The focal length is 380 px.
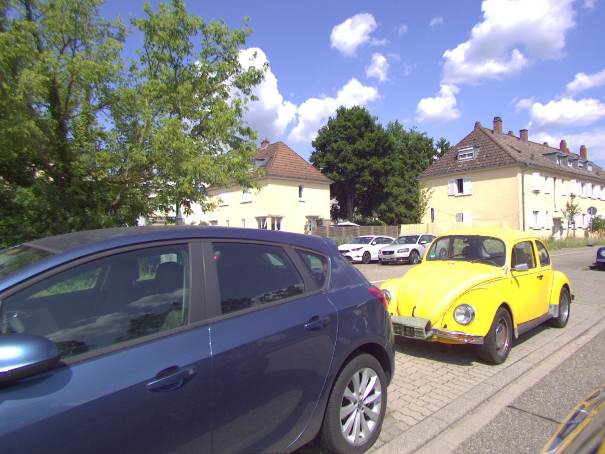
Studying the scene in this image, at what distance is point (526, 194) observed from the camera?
97.0 ft

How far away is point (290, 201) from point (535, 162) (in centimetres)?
1968

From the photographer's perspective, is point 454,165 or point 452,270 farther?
point 454,165

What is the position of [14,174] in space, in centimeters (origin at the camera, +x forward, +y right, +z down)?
(997, -793, -139)

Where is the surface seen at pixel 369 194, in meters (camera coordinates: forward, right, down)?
(43.73, 7.68, -3.58)

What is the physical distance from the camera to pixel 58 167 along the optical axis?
34.4 ft

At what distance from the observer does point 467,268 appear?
187 inches

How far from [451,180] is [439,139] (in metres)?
22.8

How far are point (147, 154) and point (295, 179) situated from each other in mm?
25022

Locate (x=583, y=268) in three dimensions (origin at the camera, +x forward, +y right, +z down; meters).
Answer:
(12.89, 9.27, 1.33)

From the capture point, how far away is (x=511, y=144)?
3276 cm

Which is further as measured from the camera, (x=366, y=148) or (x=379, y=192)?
(x=379, y=192)

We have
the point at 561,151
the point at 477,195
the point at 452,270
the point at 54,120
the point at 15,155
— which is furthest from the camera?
the point at 561,151

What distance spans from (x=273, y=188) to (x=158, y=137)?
23.3m

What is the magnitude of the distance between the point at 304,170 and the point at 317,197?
2838mm

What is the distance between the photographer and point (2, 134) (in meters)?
6.06

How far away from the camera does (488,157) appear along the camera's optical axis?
31.7m

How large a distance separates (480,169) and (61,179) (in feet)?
99.5

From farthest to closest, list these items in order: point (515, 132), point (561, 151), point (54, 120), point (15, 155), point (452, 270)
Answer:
1. point (515, 132)
2. point (561, 151)
3. point (15, 155)
4. point (54, 120)
5. point (452, 270)

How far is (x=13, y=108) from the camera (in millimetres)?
6125

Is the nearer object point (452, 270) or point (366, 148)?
point (452, 270)

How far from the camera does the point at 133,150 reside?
361 inches

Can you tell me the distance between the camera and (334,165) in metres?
42.6
